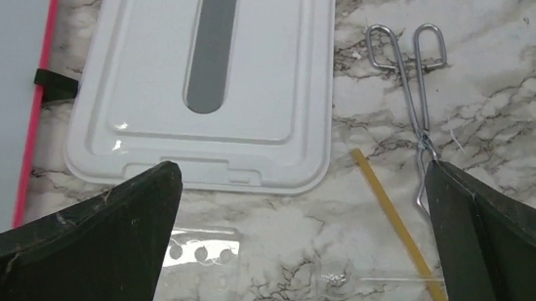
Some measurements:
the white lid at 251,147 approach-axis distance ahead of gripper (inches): 4.9
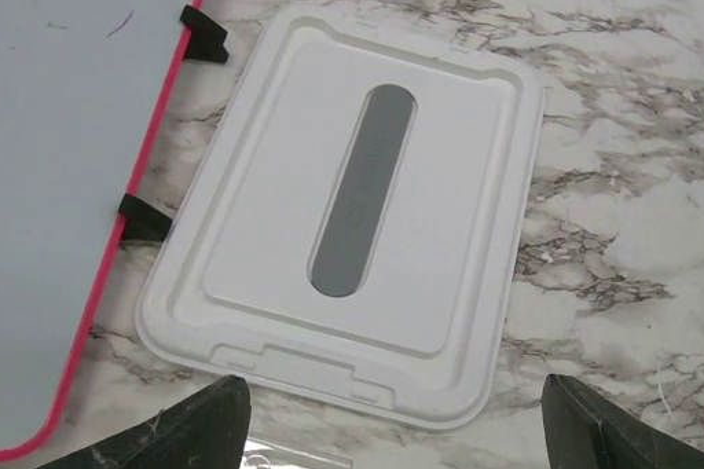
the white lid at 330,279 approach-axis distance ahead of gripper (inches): 6.7
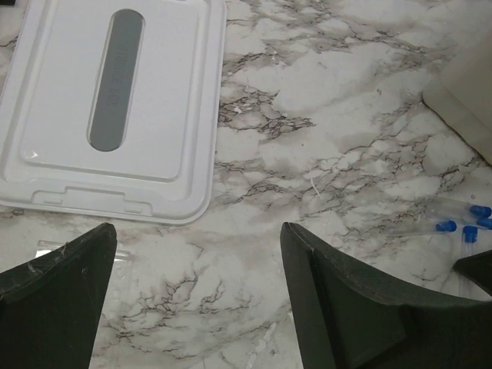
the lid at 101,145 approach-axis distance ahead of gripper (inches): 6.2
